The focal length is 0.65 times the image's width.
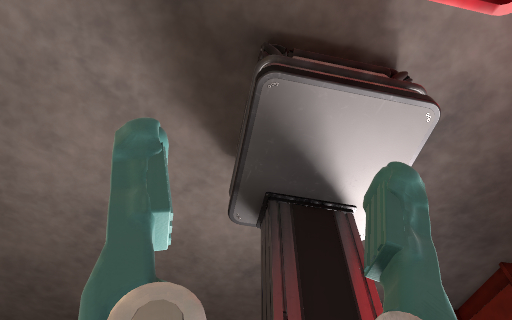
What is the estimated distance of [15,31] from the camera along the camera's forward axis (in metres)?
0.86

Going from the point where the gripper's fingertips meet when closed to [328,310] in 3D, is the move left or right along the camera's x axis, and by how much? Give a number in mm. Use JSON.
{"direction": "right", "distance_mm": 128}

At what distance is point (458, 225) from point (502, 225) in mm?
162

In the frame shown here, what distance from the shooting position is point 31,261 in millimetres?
1406

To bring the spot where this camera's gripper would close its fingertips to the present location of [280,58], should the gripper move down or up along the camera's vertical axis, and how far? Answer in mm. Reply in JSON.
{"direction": "up", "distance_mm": 219}

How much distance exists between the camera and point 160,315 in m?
0.06

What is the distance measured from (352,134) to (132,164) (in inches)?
27.34

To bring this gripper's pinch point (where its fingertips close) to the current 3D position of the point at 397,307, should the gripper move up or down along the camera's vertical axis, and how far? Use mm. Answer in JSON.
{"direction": "down", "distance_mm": 33}

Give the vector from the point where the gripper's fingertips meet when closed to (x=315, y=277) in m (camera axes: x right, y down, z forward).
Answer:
(0.113, 0.233, 0.553)

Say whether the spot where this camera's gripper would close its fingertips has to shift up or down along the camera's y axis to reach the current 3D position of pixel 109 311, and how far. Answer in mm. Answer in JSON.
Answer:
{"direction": "down", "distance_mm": 27}

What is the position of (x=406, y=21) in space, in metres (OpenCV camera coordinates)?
(0.372, -0.343, 0.836)

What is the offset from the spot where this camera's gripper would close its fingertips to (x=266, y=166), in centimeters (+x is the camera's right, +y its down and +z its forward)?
(1.9, 1.4, 67.3)

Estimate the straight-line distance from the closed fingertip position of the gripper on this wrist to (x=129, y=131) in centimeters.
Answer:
5.0

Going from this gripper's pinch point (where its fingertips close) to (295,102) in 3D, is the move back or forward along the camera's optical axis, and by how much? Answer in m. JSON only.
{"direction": "forward", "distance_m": 0.575}

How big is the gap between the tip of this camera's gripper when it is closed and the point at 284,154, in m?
0.66

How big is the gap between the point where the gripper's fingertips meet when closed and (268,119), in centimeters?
60.6

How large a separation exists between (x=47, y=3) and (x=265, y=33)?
534mm

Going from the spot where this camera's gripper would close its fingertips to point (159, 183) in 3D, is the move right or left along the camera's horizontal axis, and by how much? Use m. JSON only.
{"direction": "left", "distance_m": 0.032}

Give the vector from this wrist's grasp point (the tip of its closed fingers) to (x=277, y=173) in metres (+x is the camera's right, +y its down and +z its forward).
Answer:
(0.046, 0.031, 0.685)

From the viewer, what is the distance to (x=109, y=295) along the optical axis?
6.5 centimetres
